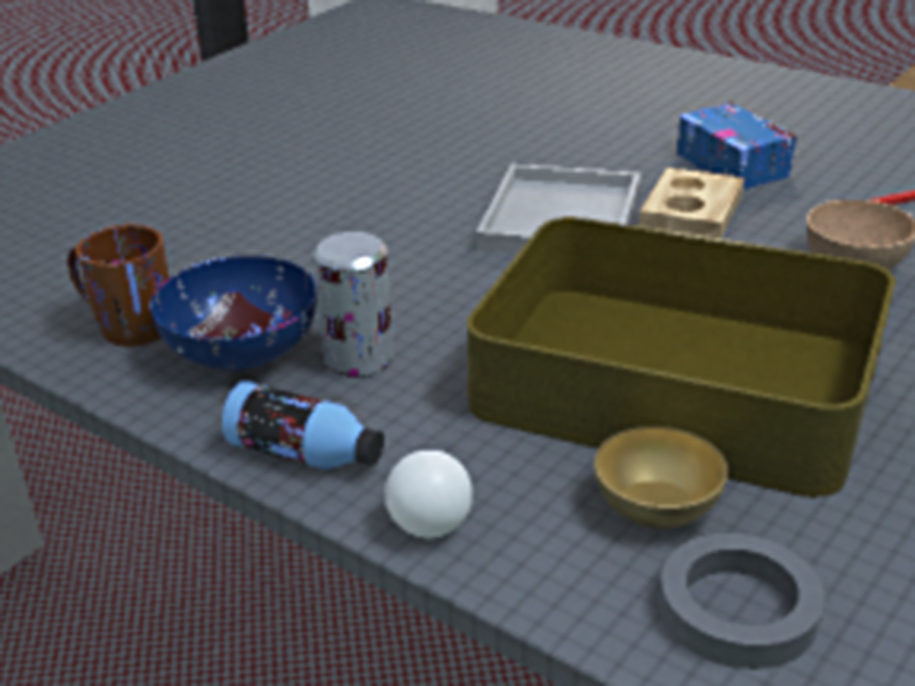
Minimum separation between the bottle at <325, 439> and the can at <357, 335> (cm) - 8.6 cm
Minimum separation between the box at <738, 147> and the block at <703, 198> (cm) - 1.4 cm
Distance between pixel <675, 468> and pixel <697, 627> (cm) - 18.4 cm
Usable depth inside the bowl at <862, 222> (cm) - 4.5 cm
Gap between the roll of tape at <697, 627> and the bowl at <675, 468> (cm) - 1.8 cm
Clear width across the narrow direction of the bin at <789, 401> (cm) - 23.0 cm
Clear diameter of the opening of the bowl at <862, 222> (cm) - 10.1 cm
